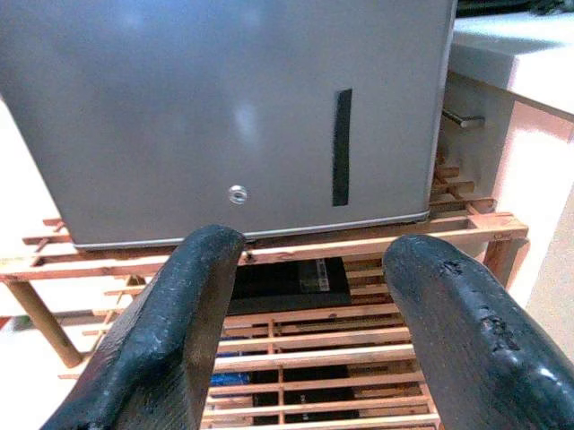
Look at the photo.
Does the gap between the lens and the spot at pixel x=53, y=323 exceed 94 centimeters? no
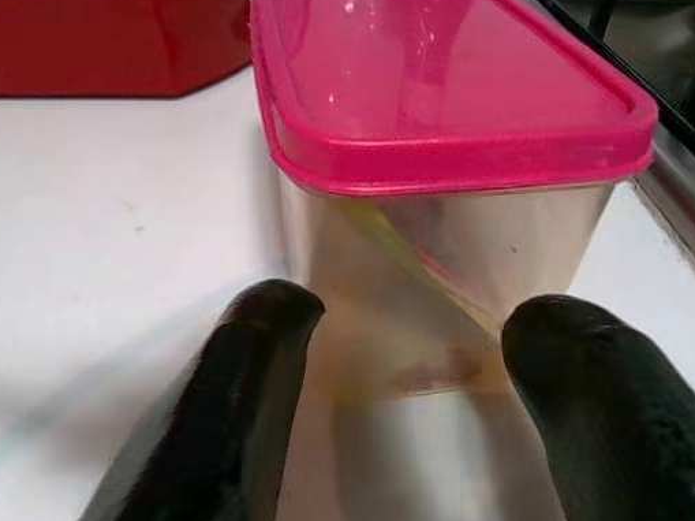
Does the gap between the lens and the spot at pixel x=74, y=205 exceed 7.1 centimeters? yes
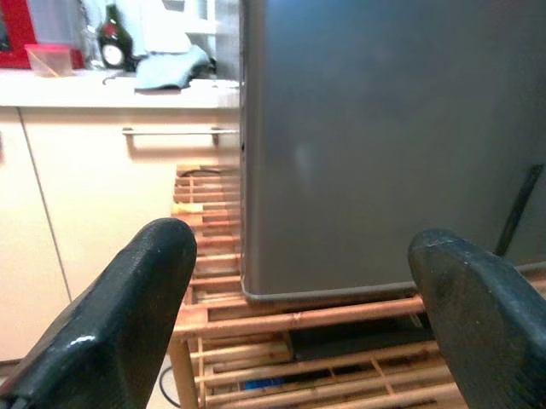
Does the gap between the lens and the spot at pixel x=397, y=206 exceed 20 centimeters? yes
